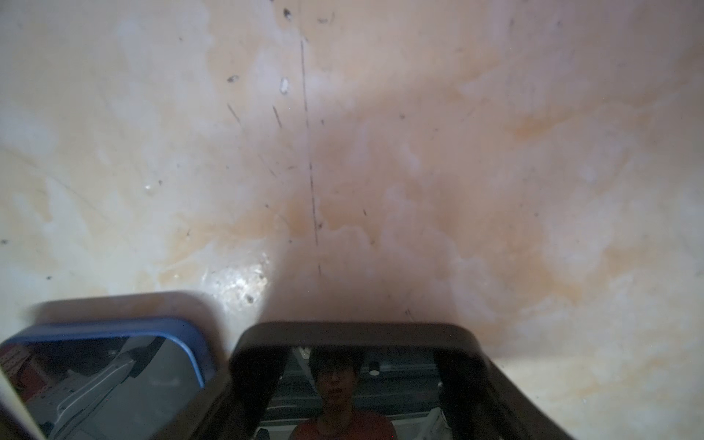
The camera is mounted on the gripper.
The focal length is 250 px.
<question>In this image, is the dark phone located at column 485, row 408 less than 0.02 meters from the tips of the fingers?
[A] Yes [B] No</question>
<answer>B</answer>
